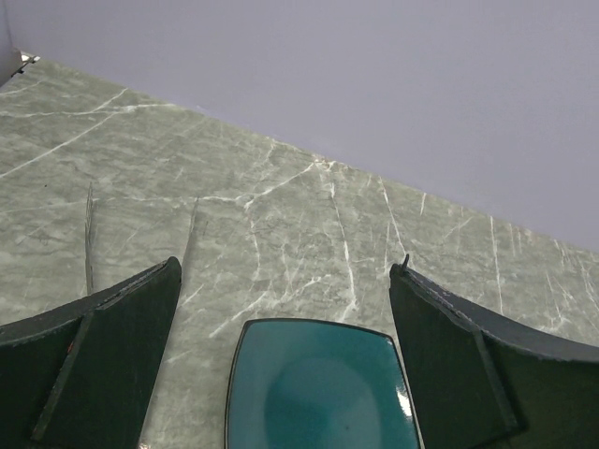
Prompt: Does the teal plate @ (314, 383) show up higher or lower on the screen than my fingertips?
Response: Lower.

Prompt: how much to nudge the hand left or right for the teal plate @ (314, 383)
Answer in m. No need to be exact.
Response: 0.02 m right.

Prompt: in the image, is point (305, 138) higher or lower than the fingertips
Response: Higher.

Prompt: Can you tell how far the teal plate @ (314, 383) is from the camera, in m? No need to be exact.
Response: 0.35 m.

